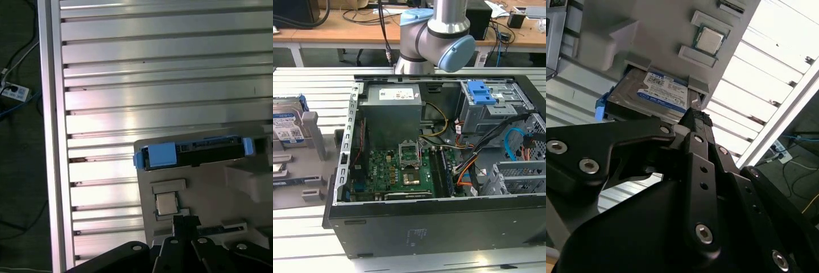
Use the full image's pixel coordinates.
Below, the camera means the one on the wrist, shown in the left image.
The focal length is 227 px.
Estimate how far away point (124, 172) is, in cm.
37.5
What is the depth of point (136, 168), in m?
0.21
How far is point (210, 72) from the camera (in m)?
0.39
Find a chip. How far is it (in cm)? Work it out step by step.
Pixel: (166, 203)
Edges: (165, 192), (168, 215)
Size in pixels = √((168 − 165)² + (215 − 192)²) = 23 px
True size ≈ 3.5 cm
Distance from the camera = focal length × true size / size in pixels = 227 × 3.5 / 23 = 34.5 cm
